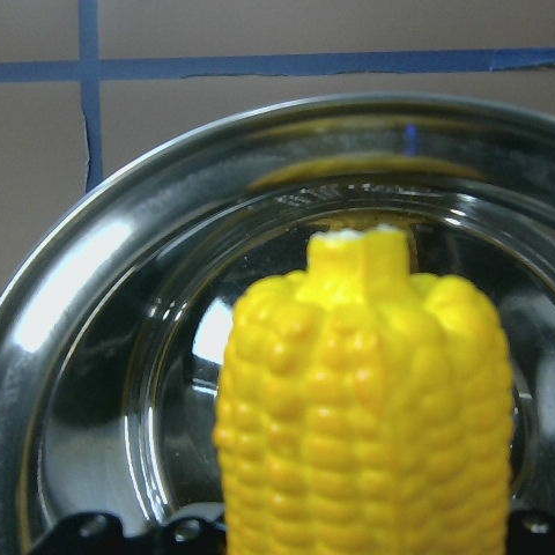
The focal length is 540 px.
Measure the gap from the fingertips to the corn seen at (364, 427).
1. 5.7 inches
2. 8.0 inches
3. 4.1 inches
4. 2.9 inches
4
